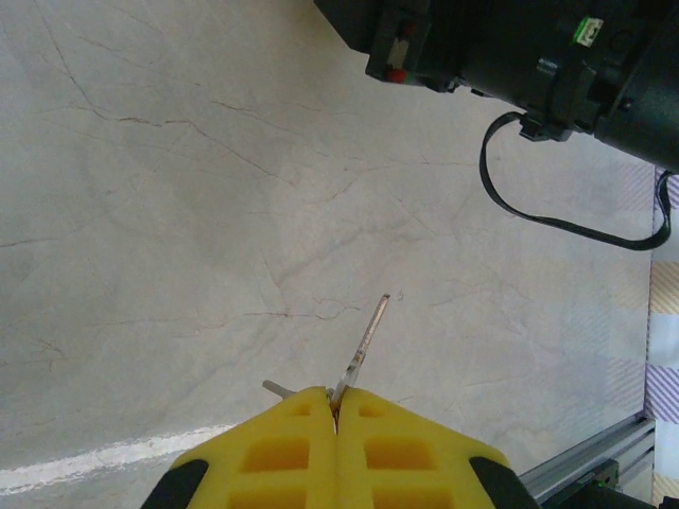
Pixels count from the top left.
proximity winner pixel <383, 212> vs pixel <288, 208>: pixel <288, 208>
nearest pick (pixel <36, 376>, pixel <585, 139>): pixel <36, 376>
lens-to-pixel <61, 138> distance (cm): 15.1
